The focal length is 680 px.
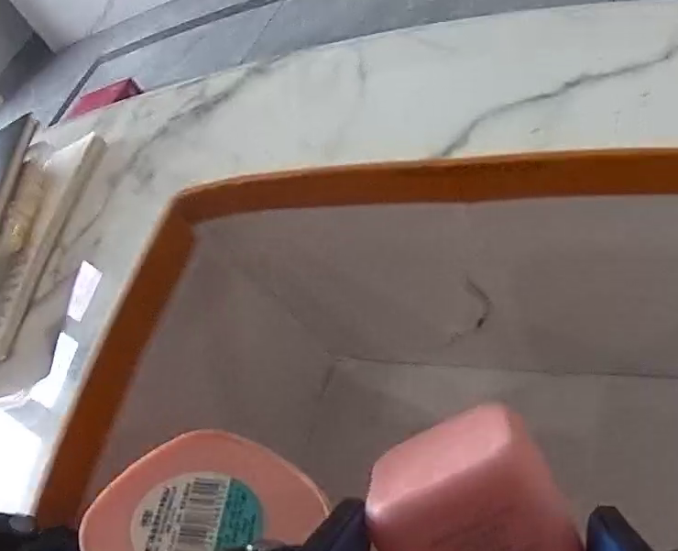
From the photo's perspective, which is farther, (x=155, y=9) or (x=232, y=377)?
(x=155, y=9)

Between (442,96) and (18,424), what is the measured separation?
0.33 metres

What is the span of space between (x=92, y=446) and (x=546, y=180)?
14.7 centimetres

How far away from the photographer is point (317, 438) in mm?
278

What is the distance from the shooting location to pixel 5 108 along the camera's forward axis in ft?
7.51

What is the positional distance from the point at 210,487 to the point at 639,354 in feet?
0.47

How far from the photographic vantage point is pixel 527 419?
9.29 inches

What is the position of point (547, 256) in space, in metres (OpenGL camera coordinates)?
(0.058, 0.006, -0.186)

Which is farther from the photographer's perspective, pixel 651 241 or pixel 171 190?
pixel 171 190

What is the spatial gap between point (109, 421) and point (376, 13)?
126.2cm

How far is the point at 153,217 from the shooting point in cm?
44.9

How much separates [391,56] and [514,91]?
0.342 ft

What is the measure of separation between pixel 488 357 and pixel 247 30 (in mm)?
1467

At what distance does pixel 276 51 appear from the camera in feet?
4.63

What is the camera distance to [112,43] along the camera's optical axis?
6.626 ft

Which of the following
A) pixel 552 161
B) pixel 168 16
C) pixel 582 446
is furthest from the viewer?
pixel 168 16

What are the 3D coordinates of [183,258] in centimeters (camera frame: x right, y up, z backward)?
(-5.2, 0.6, -22.5)

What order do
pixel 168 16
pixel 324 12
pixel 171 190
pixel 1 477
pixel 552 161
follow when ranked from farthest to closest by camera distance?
1. pixel 168 16
2. pixel 324 12
3. pixel 171 190
4. pixel 1 477
5. pixel 552 161

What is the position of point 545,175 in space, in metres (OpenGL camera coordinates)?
(0.049, 0.025, -0.162)

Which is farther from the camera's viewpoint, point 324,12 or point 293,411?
point 324,12

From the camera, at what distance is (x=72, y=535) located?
158mm

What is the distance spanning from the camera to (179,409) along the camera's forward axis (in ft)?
0.73

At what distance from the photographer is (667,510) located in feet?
0.63
